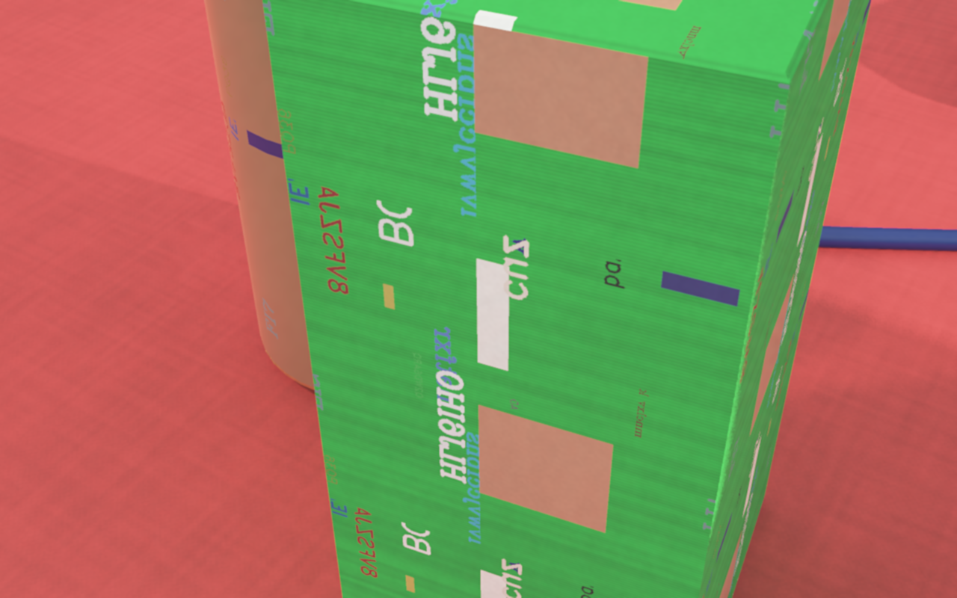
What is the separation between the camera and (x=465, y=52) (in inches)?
5.39

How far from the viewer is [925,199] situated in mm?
382

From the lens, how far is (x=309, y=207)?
162 millimetres

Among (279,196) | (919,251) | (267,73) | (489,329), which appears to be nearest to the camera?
(489,329)

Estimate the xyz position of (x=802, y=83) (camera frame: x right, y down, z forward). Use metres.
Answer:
(0.036, -0.024, 0.135)

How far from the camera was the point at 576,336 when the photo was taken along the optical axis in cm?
15.7

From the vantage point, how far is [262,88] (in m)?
0.256

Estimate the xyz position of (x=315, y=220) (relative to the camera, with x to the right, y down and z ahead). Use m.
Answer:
(-0.022, -0.011, 0.163)

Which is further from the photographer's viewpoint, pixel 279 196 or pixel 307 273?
pixel 279 196

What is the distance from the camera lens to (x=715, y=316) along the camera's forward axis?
145mm

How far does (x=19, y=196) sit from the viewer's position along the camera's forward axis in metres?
0.388

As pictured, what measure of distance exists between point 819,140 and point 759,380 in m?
0.038

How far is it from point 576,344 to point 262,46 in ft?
0.403

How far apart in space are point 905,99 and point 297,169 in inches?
12.94

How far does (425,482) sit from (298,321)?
117 millimetres

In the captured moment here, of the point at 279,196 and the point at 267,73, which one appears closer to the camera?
the point at 267,73

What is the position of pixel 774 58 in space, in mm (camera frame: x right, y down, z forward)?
(31, -25, 126)

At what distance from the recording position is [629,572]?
182 millimetres

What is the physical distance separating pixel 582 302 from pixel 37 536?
18.1cm

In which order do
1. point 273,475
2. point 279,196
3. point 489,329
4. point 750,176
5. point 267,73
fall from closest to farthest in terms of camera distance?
point 750,176 < point 489,329 < point 267,73 < point 279,196 < point 273,475

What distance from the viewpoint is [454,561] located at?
19.8cm

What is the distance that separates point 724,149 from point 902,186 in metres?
0.280
